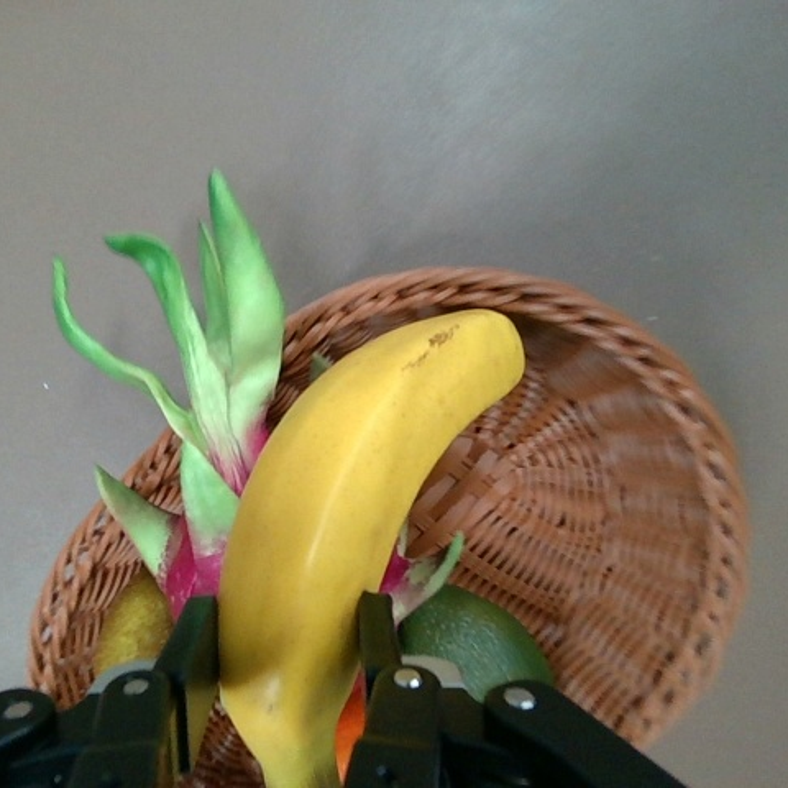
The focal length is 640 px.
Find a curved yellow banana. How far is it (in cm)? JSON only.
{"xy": [342, 468], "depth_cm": 14.8}
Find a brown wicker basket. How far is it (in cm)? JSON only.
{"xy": [593, 493], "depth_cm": 30.3}
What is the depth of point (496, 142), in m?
0.30
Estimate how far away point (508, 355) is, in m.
0.20
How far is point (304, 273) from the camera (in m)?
0.32
